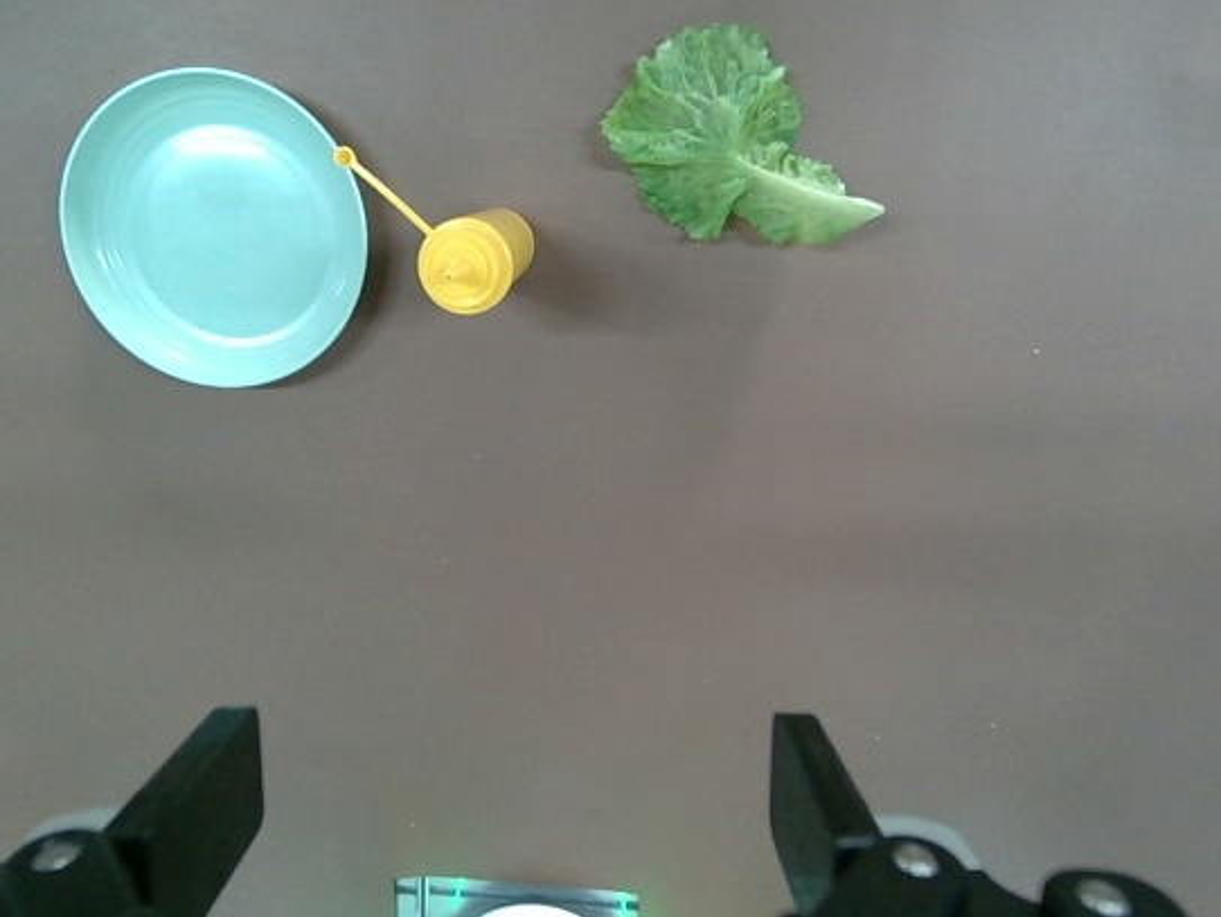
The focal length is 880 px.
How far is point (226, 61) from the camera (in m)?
0.546
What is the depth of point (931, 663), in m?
0.629
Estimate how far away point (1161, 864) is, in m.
0.661
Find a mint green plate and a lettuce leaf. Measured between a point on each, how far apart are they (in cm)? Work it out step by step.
Mint green plate: at (212, 221), depth: about 56.7 cm
Lettuce leaf: at (703, 125), depth: about 52.7 cm
Offset in the image plane: about 31.9 cm
Depth offset = 56.7 - 52.7 = 4.0 cm
Straight-line distance = sqrt(offset in the image plane^2 + depth offset^2) = sqrt(31.9^2 + 4.0^2) = 32.1 cm
